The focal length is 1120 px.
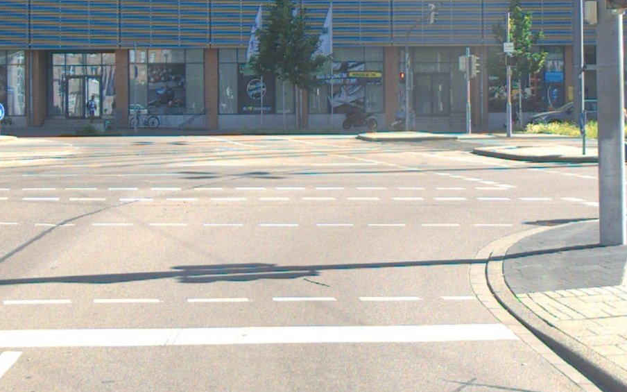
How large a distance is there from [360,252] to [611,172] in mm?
12396

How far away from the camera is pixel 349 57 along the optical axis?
6663cm

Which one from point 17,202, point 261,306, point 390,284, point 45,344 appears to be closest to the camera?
point 45,344

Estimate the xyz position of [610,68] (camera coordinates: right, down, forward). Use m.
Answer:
(17.74, -7.31, 67.38)

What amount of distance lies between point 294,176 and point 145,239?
9.05 metres

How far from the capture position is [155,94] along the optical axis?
66.5m

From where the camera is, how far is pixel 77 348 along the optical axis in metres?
7.04

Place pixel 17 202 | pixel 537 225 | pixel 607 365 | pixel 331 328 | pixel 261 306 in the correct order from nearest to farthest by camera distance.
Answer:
1. pixel 607 365
2. pixel 331 328
3. pixel 261 306
4. pixel 537 225
5. pixel 17 202

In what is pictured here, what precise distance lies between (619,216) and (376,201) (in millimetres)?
3605

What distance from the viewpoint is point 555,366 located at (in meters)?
6.89

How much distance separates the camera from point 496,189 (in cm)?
1923

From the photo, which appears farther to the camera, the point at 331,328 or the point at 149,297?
the point at 149,297

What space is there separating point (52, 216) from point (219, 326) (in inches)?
282

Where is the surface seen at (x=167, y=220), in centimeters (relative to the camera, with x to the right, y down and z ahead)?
(-187, 29, 1432)

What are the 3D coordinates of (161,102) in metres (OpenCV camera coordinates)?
(-9.07, -5.32, 66.50)

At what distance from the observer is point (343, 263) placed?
1076 cm

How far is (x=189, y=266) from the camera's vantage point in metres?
10.5

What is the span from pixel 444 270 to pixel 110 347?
4.37m

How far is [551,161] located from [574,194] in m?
8.21

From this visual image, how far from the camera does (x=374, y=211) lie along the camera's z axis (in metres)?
15.5

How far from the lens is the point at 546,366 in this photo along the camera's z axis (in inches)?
271

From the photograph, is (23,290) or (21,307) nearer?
(21,307)

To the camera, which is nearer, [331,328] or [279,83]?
[331,328]
